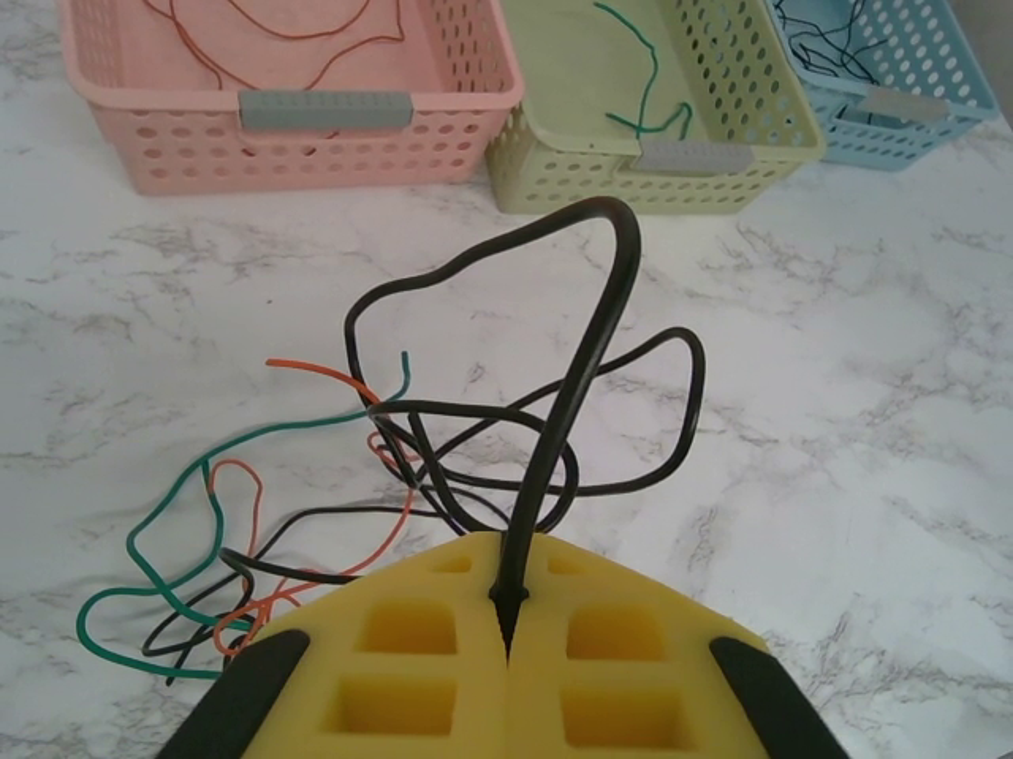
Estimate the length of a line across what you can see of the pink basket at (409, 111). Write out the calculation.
Actual size ≈ 19.8 cm
Opposite edges: (84, 97), (519, 97)
Apparent size = 519 - 84 = 435 px
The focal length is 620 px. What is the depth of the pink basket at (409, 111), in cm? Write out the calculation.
Depth = focal length · actual size / apparent size = 620 · 19.8 / 435 = 28.2 cm
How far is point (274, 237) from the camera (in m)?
0.345
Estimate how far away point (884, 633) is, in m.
0.371
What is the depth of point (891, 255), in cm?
50.5
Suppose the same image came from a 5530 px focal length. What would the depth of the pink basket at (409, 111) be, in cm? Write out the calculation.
Depth = focal length · actual size / apparent size = 5530 · 19.8 / 435 = 251.7 cm
